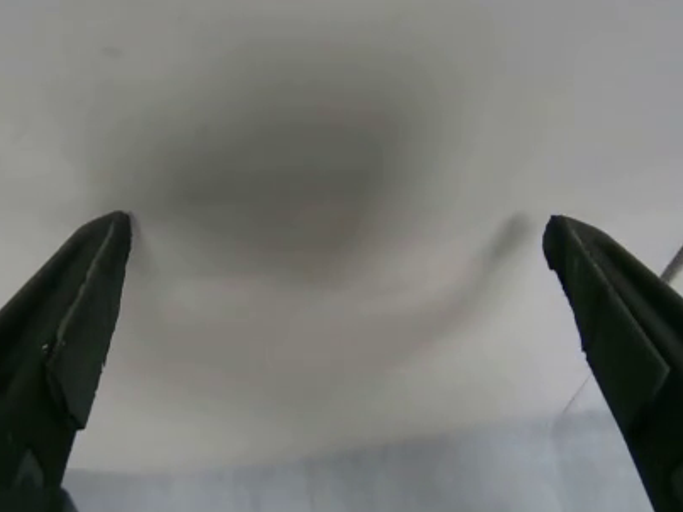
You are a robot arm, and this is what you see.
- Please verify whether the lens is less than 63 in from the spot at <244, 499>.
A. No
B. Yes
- B. Yes
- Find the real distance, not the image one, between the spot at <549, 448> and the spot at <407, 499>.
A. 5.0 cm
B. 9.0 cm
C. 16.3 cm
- C. 16.3 cm
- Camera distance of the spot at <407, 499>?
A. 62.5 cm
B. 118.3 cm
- A. 62.5 cm
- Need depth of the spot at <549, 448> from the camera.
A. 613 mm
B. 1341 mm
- A. 613 mm
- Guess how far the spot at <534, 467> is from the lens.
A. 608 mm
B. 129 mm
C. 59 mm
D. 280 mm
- A. 608 mm
